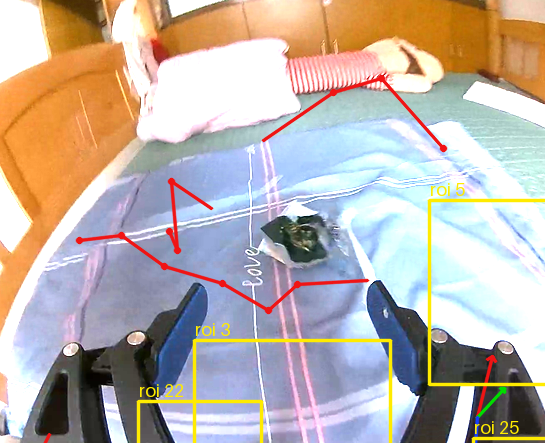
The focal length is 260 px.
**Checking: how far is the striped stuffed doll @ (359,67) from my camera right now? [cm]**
80.9 cm.

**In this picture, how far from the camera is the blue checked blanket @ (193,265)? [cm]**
34.7 cm.

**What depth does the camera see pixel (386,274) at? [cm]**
26.7 cm.

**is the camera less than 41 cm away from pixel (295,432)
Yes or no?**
Yes.

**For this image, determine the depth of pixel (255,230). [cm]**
37.5 cm.

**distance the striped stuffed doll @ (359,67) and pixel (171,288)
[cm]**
95.5 cm.

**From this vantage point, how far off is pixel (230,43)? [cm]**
104.3 cm.

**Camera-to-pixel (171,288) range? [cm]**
32.2 cm.

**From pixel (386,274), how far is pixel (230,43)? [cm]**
127.6 cm.

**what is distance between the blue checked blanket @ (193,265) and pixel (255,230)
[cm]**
10.4 cm.

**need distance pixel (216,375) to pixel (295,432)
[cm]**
10.0 cm.

